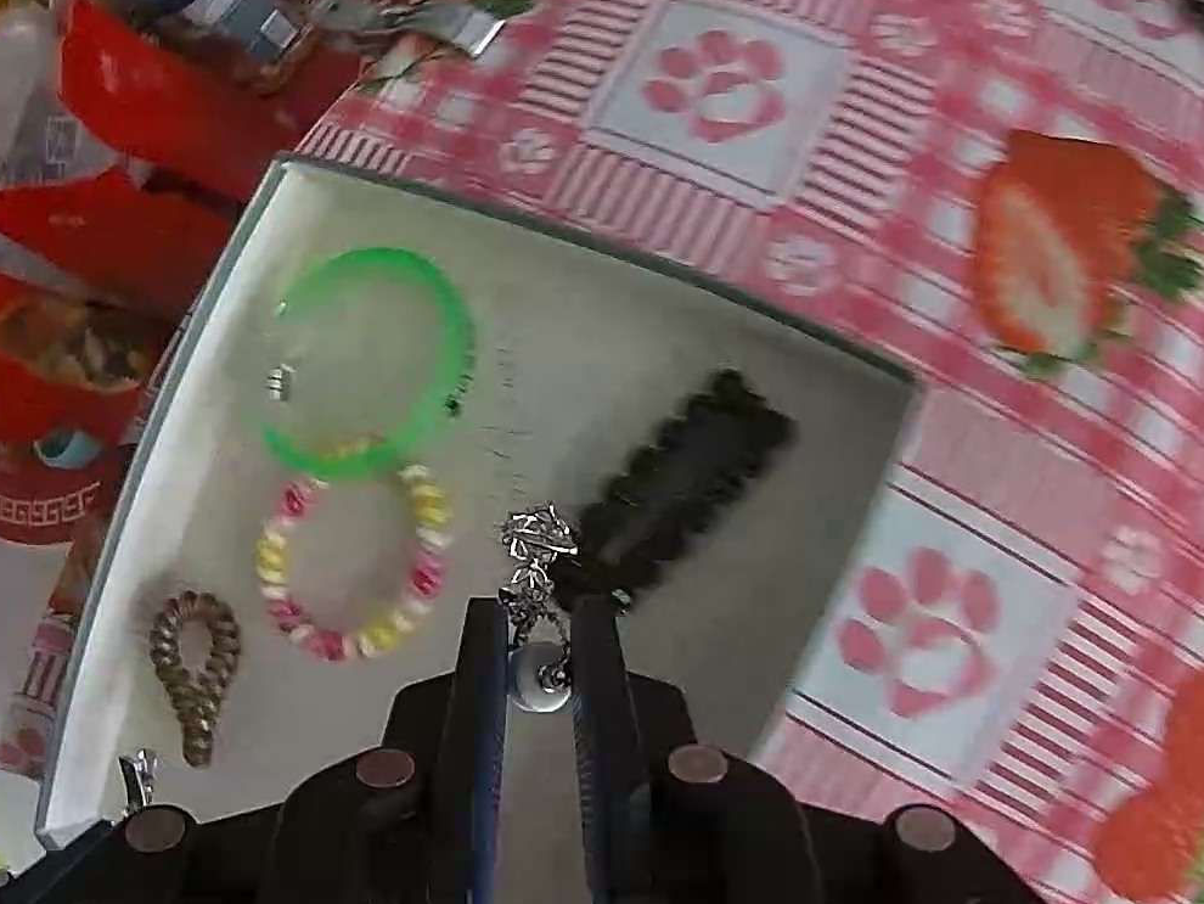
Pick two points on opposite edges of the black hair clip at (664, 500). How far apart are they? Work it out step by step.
Real size ≈ 2.7 cm
Edge pixels: (627, 465), (699, 534)
Apparent size = sqrt((699 - 627)^2 + (534 - 465)^2) = 100 px
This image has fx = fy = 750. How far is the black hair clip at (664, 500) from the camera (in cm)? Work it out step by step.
Depth = focal length * real size / apparent size = 750 * 2.7 / 100 = 20.3 cm
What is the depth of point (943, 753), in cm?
17.1
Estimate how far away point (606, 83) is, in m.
0.234
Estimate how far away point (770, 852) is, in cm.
6.2
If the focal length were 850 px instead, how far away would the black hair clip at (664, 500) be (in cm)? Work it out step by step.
Depth = focal length * real size / apparent size = 850 * 2.7 / 100 = 22.9 cm
